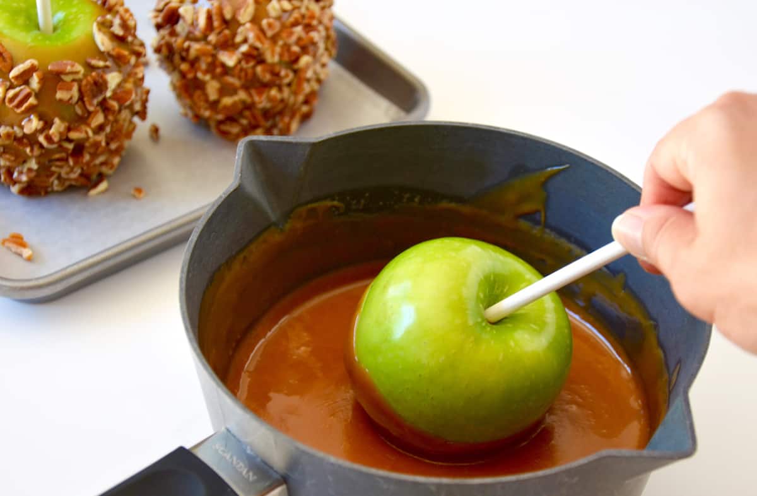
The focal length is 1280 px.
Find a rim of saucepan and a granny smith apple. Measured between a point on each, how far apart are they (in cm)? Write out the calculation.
Rim of saucepan: pixel (409, 476), depth ≈ 39.1 cm
Granny smith apple: pixel (457, 347), depth ≈ 45.9 cm
Gap across the image ≈ 3.9 cm
Depth gap = 45.9 - 39.1 = 6.8 cm
Total distance = sqrt(gap across the image^2 + depth gap^2) = sqrt(3.9^2 + 6.8^2) = 7.8 cm
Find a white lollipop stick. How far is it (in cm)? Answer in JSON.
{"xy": [559, 279], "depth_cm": 45.4}
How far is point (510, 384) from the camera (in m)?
0.461
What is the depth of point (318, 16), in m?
0.642
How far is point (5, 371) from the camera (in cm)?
55.4
